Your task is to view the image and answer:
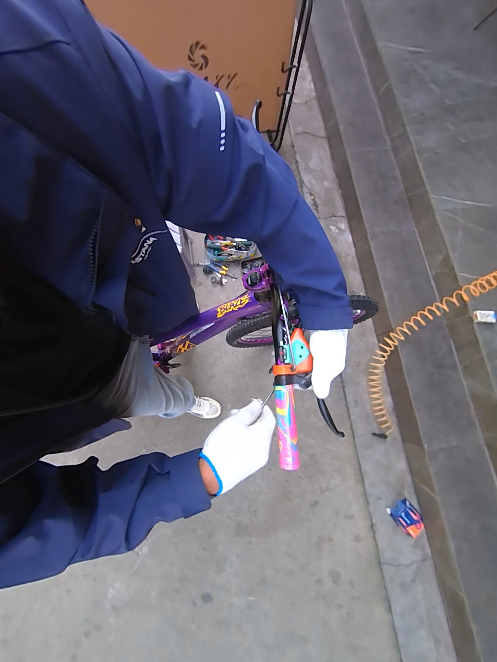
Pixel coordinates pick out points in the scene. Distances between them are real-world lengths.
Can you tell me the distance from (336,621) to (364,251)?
6.010 feet

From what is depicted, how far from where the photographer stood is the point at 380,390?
1.326 m

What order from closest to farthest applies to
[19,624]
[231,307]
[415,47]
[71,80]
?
[71,80], [231,307], [19,624], [415,47]

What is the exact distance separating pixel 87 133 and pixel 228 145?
0.432 feet

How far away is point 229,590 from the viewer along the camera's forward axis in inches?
43.66

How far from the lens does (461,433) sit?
1139 mm

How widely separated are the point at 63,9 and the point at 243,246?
1.348 meters

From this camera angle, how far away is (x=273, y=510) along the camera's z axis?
47.40 inches

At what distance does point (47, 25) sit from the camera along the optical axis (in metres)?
0.150

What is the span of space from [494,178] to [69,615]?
115.13 inches

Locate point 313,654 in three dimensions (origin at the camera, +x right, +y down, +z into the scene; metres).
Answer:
(0.278, 1.394, 1.054)

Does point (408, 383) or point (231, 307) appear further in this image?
point (408, 383)

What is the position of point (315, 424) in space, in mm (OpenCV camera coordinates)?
(363, 504, 1326)

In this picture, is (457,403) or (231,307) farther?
(457,403)

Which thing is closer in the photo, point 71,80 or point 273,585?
point 71,80

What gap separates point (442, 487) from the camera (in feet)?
3.701

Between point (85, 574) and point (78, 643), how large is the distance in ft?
0.921

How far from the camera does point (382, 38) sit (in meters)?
1.562

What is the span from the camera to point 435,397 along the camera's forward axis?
1.199m

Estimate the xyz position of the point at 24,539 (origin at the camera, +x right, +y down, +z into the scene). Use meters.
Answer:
(-0.228, 0.213, 0.249)

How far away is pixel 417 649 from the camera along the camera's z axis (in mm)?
1080

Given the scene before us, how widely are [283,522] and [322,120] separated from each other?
251.4 centimetres

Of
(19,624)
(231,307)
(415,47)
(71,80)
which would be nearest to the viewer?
(71,80)
